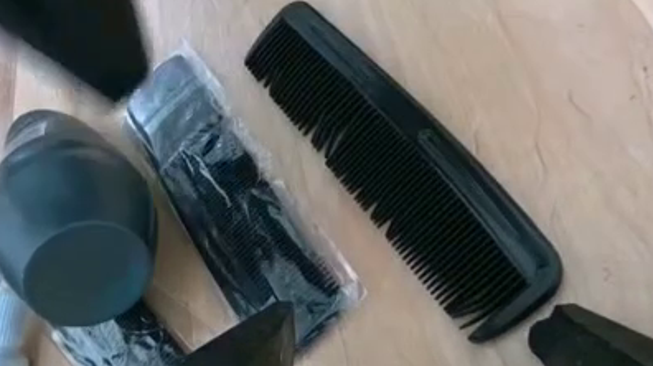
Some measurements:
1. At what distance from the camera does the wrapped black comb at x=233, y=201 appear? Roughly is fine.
Roughly 16 cm.
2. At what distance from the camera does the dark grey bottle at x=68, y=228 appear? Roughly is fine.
Roughly 14 cm.
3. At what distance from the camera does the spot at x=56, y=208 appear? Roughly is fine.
Roughly 14 cm.
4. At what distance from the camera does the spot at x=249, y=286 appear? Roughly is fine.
Roughly 15 cm.
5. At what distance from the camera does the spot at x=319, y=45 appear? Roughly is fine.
Roughly 17 cm.
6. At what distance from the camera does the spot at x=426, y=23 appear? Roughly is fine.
Roughly 15 cm.
